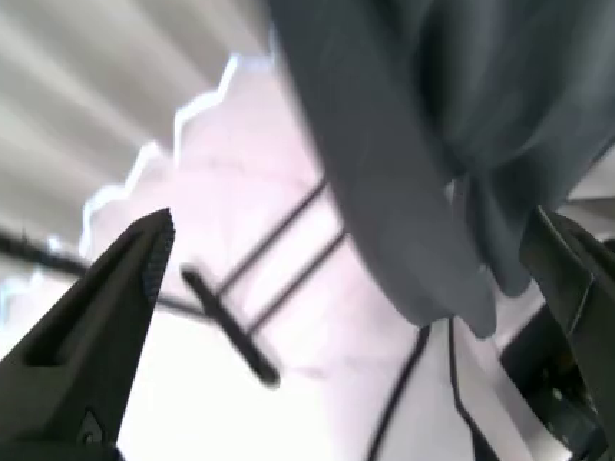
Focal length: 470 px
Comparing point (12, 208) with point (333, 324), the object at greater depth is point (12, 208).
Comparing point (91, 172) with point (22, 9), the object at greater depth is point (91, 172).
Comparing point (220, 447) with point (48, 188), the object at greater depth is point (48, 188).
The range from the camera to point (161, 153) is 1.5 m.
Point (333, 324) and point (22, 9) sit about 1.0 m from each other.
